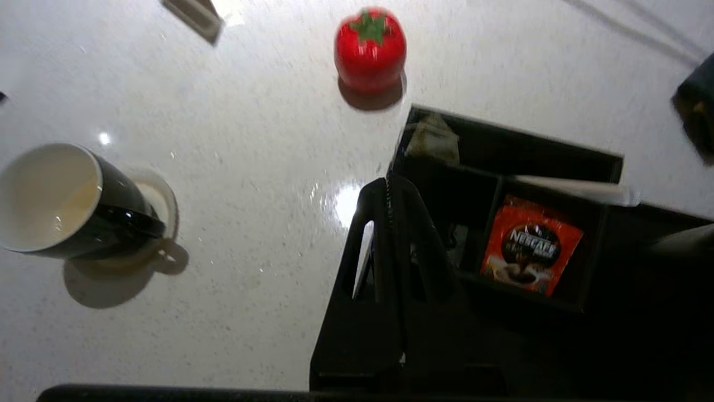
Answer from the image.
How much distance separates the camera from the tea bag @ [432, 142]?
27.5 centimeters
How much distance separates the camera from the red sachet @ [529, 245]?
29.4 centimeters
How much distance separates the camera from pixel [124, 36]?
42.1 centimeters
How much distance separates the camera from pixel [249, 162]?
36.1 centimeters
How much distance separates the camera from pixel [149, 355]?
30.1 centimeters
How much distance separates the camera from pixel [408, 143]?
27.9 centimeters
